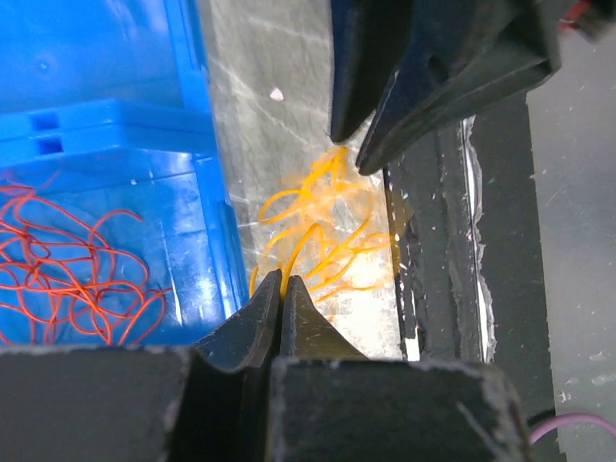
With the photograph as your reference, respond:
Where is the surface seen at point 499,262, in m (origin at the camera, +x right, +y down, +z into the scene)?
(0.150, 0.025, 0.306)

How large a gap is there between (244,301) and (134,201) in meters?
0.111

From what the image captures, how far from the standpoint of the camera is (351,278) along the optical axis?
30.0cm

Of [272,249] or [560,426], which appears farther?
[560,426]

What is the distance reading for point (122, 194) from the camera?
0.278 metres

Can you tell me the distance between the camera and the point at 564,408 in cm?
31.8

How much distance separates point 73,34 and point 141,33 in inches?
1.82

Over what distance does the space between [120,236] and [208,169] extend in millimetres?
99

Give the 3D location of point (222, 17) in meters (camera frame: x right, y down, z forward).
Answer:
(-0.062, -0.154, 0.282)

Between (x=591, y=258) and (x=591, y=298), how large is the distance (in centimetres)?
3.3

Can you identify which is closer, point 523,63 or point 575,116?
point 523,63

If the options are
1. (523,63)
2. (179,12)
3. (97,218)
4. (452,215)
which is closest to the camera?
(523,63)

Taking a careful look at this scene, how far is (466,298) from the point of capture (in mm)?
307

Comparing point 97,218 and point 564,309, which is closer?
point 97,218

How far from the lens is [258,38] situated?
0.934ft

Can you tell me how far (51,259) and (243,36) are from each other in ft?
0.692

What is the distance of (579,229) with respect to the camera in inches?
12.31

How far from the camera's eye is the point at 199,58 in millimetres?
238

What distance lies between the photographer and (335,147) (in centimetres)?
29.4

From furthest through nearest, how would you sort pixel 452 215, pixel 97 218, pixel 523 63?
pixel 452 215, pixel 97 218, pixel 523 63

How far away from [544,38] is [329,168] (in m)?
0.190

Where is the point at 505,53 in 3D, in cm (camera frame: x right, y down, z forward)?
(6.2, -5.5, 12.3)

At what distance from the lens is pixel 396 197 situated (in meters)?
0.300
